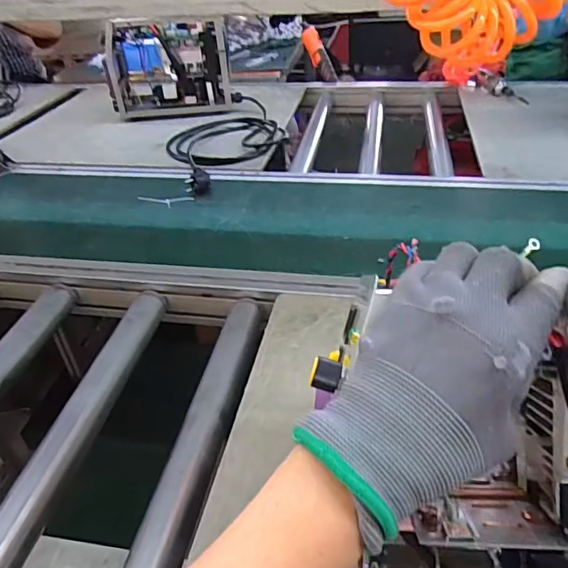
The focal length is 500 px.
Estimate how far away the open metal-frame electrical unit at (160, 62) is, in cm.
129.4
